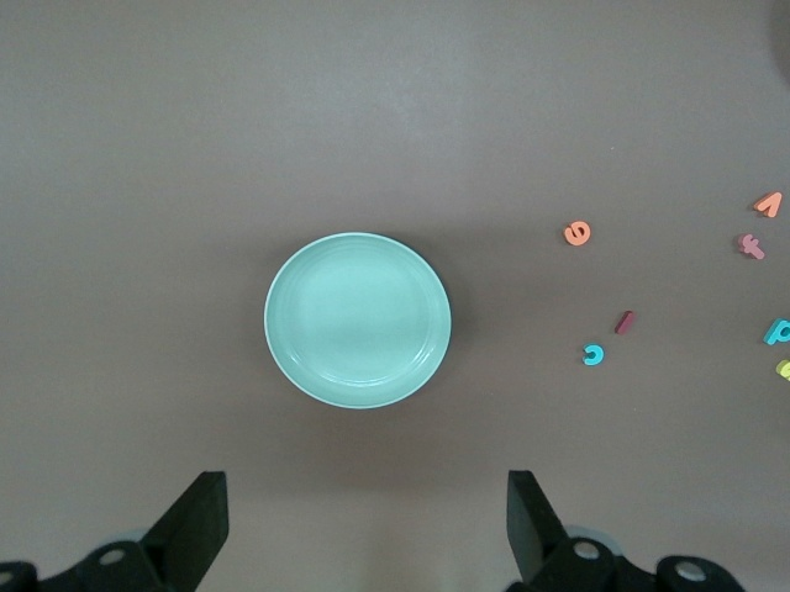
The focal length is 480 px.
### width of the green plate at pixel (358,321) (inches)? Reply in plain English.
From the image, the width of the green plate at pixel (358,321) is estimated at 8in.

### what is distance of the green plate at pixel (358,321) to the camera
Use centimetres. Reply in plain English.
From where the picture was taken, the green plate at pixel (358,321) is about 53cm away.

